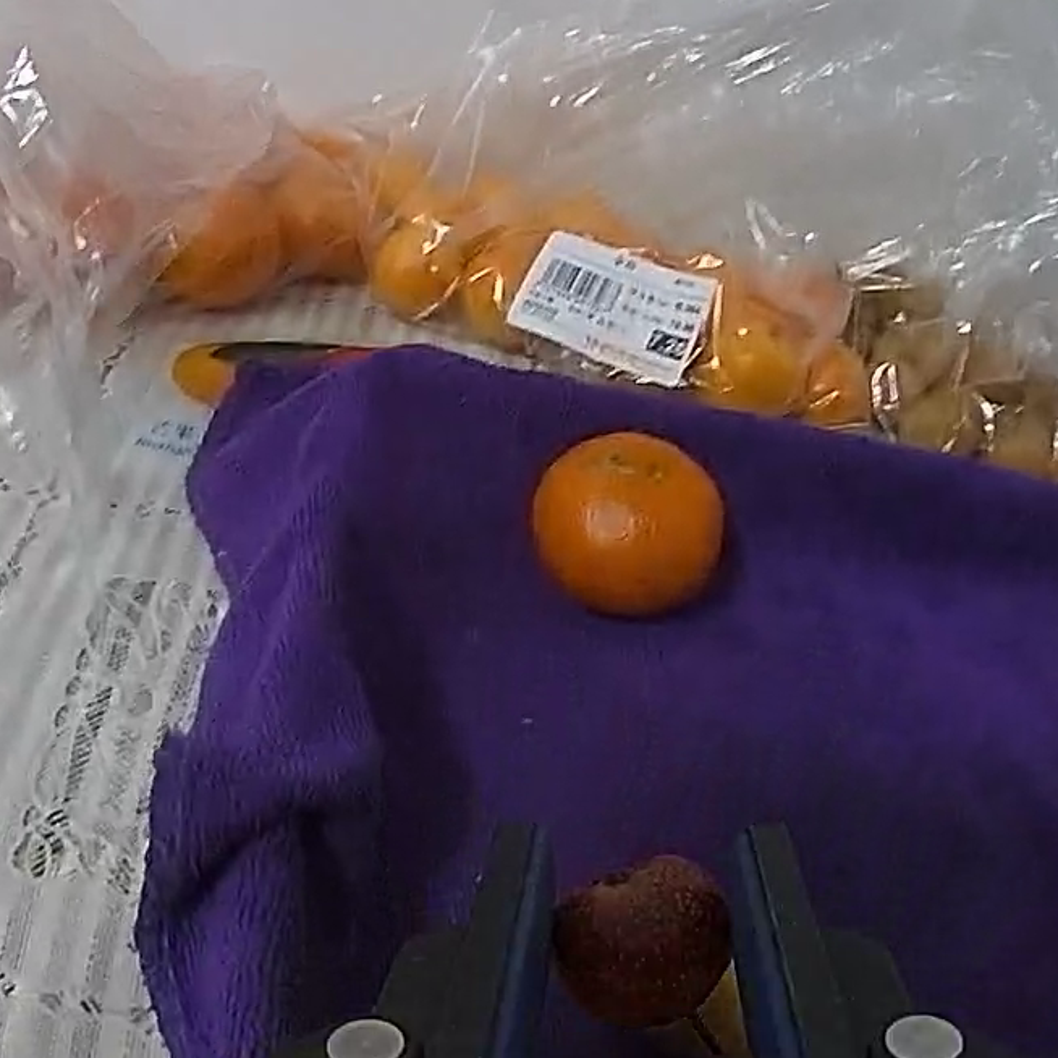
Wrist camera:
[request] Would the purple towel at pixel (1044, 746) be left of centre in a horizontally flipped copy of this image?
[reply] Yes.
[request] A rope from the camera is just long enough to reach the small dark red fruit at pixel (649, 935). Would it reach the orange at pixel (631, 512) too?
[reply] No.
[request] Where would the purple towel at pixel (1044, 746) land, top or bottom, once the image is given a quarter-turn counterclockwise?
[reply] Top.
